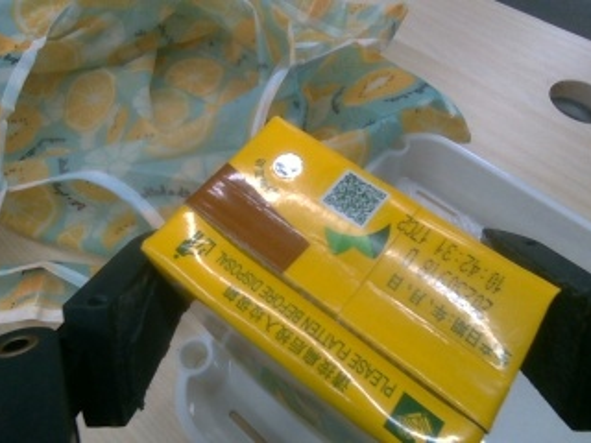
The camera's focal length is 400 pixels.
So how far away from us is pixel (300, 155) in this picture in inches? 3.2
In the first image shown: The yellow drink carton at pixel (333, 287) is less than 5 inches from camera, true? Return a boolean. true
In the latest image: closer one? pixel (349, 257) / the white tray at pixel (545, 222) pixel (349, 257)
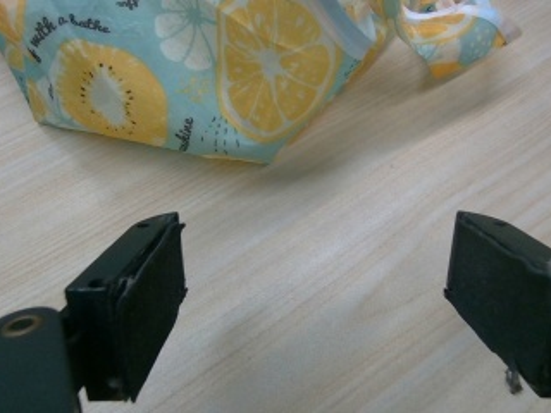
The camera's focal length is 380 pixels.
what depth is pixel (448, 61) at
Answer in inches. 6.2
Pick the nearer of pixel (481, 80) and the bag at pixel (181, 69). bag at pixel (181, 69)
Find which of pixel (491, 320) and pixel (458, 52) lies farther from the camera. pixel (458, 52)
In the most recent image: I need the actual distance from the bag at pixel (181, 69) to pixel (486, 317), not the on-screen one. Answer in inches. 5.0
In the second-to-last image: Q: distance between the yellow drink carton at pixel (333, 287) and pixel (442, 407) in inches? 1.0
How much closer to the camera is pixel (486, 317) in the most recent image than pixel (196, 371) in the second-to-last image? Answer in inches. 3.6
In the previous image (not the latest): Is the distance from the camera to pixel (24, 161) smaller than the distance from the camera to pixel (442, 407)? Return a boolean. false
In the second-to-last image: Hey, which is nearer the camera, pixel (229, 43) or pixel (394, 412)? pixel (394, 412)
